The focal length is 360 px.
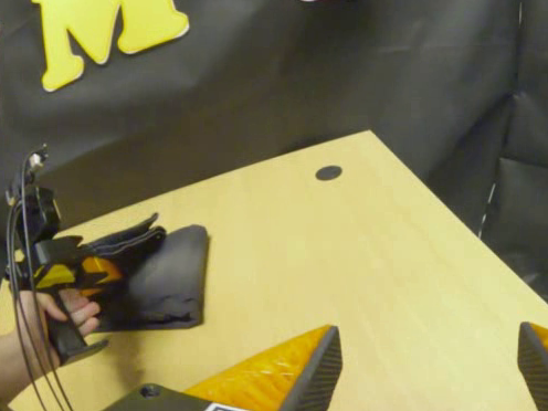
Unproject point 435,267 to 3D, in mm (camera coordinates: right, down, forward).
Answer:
(209, 98, 428)

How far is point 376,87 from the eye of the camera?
754mm

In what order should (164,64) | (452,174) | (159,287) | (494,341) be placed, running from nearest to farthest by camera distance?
(494,341)
(159,287)
(164,64)
(452,174)

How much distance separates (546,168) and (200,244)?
86.0 cm

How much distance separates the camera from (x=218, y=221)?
27.41 inches

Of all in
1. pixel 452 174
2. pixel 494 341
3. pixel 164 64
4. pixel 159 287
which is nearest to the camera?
pixel 494 341

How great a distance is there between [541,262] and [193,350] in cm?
103.5

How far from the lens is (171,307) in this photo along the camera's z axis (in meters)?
0.499

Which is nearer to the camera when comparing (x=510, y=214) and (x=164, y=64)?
(x=164, y=64)

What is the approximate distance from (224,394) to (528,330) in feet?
0.385

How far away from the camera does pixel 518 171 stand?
828mm

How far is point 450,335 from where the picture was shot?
33.8 centimetres

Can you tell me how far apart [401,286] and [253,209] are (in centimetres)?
35.4

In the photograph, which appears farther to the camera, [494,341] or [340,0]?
[340,0]

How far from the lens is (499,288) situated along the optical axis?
35.7 cm

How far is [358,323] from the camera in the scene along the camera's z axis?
40.3 centimetres

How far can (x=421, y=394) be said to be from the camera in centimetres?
29.4

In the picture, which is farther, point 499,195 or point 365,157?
point 499,195

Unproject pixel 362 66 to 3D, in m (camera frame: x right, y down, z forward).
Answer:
(0.178, -0.351, 0.722)

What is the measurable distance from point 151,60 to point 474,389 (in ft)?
2.680

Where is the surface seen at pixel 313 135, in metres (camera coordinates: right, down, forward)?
(0.087, -0.185, 0.819)

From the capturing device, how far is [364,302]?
0.426 meters

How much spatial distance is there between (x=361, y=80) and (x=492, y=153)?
0.458m
